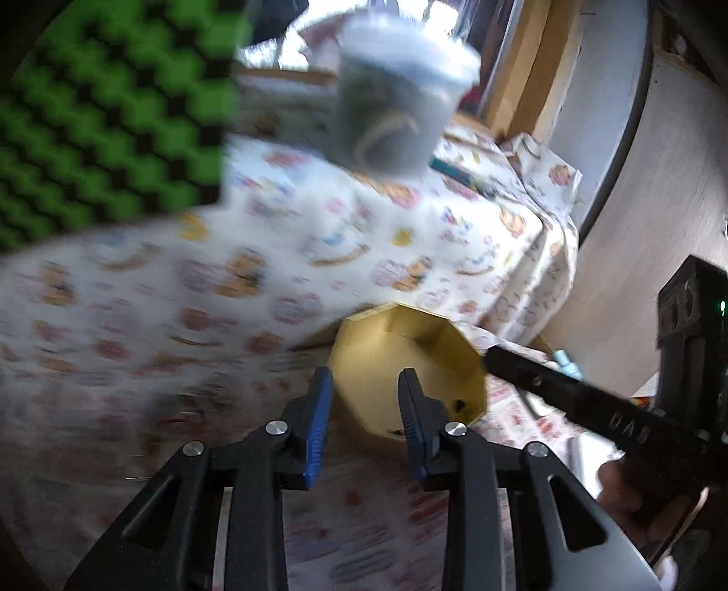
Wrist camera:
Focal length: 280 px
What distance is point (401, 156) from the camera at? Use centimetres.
About 16.0 centimetres.
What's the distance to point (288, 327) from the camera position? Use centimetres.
About 20.7 centimetres.
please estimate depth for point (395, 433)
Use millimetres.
About 192 millimetres.
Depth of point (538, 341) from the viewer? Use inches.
About 14.3 inches.
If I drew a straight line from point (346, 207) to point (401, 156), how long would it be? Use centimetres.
About 5.2 centimetres.
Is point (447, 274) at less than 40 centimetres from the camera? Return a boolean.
True
